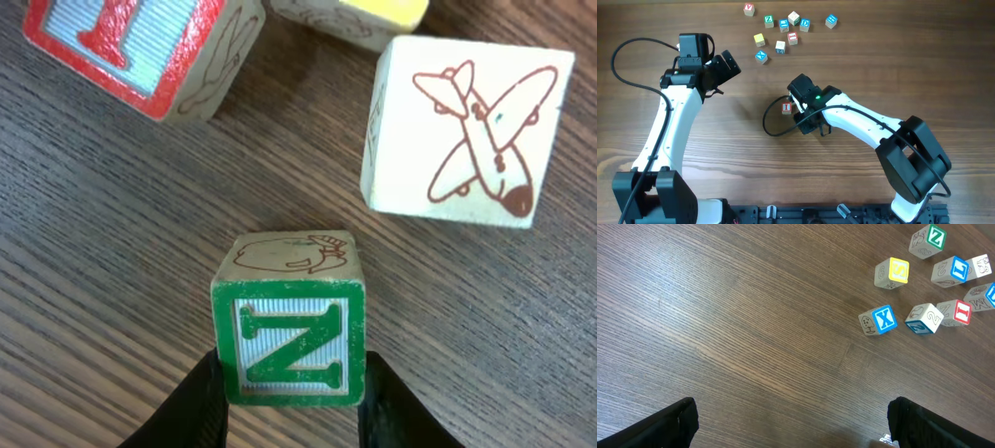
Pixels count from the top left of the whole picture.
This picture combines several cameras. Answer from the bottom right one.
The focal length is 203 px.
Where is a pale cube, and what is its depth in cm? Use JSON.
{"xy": [933, 318], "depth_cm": 26.9}
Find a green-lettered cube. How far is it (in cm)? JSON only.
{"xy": [936, 236], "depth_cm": 28.0}
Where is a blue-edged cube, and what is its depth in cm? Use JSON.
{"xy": [884, 319], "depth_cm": 24.8}
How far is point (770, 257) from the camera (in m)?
0.249
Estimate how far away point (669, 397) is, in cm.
21.3
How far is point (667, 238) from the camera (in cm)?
22.1
